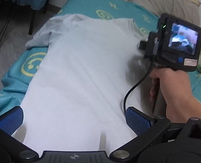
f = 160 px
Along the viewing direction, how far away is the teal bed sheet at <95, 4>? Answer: 0.633 m.
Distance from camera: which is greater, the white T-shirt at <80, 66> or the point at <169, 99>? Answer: The white T-shirt at <80, 66>.
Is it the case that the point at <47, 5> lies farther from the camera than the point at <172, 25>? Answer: Yes.
